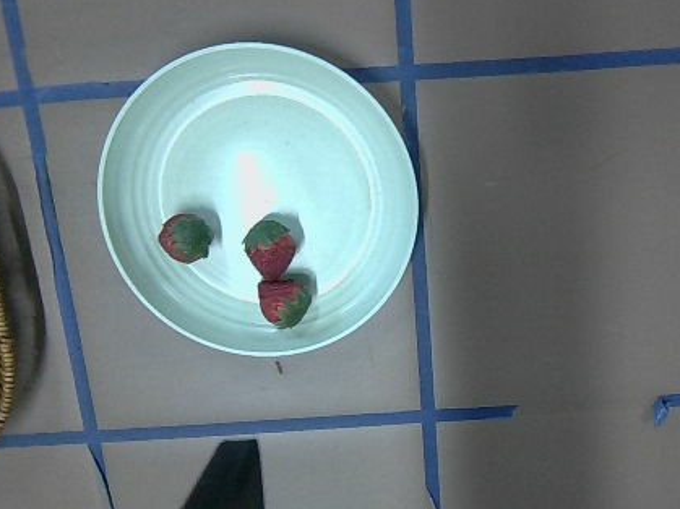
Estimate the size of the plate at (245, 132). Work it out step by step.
Actual span ≈ 19.7 cm
Edges: (98, 199), (416, 199)
Span in pixels = 416 − 98 = 318 px
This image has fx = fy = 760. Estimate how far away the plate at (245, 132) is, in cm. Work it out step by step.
Depth = focal length × actual span ÷ span in pixels = 760 × 19.7 ÷ 318 = 47.1 cm
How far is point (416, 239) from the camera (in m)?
0.483
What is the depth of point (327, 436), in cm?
54.2
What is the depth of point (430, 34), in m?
0.471
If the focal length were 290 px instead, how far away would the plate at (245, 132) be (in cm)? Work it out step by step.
Depth = focal length × actual span ÷ span in pixels = 290 × 19.7 ÷ 318 = 18.0 cm
